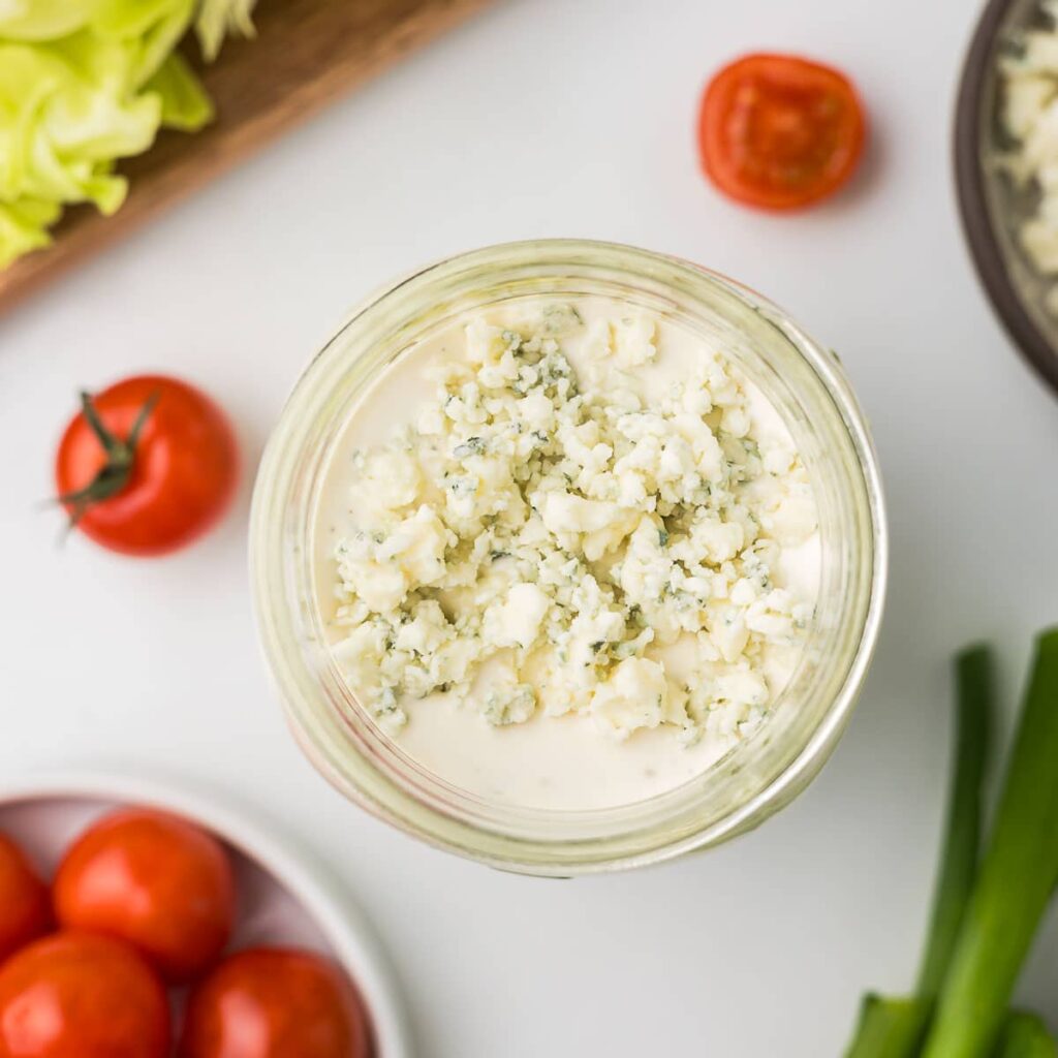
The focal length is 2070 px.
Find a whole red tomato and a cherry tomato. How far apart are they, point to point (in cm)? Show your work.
Whole red tomato: pixel (146, 466), depth ≈ 32.7 cm
Cherry tomato: pixel (151, 889), depth ≈ 32.6 cm
Offset in the image plane ≈ 6.7 cm
Depth offset = 32.7 − 32.6 = 0.1 cm
Distance = √(offset in the image plane² + depth offset²) = √(6.7² + 0.1²) = 6.7 cm
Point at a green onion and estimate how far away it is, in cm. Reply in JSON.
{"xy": [961, 818], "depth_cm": 33.0}
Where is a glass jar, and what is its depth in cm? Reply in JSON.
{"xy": [822, 653], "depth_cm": 29.3}
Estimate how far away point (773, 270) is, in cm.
33.8
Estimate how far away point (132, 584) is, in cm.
34.2
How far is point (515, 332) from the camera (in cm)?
30.2
